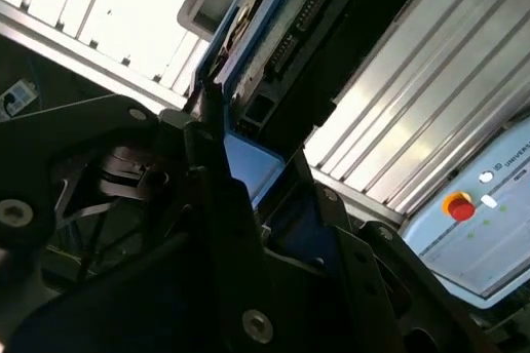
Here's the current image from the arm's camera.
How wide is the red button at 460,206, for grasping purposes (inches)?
about 1.5 in
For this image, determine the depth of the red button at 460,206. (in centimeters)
about 51.2 cm
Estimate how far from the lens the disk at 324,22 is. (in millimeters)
about 105 mm
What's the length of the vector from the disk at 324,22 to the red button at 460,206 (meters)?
about 0.504 m
